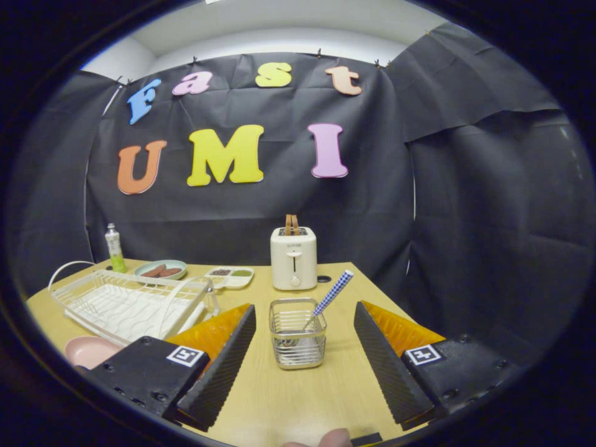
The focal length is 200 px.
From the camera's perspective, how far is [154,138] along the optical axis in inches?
28.51

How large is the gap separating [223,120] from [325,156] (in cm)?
53.3

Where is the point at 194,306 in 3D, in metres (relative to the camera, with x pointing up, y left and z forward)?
(-0.159, 0.179, 0.278)

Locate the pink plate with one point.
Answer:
(89,351)

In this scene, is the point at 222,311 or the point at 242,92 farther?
the point at 242,92

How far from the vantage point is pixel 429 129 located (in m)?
0.654

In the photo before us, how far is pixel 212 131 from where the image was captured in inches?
30.78

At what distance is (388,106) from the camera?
832 mm

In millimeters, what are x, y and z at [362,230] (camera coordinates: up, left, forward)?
(-37, -298, 897)

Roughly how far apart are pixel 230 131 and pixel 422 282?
47.69 inches

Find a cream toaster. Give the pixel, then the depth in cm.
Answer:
(294,257), 50.4 cm

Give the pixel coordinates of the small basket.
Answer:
(298, 333)

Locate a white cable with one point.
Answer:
(56,272)

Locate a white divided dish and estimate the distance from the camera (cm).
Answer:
(230,276), 59.9 cm

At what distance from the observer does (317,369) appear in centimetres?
21.0

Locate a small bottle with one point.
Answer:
(115,248)

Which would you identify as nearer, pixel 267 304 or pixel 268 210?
pixel 267 304

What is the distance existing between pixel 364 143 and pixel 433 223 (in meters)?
0.542

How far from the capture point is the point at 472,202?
50.5 cm

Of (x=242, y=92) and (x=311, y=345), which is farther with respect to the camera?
(x=242, y=92)

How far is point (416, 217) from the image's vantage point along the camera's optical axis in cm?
84.7

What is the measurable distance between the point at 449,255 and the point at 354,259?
1.451ft

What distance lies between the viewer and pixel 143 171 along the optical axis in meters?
0.735
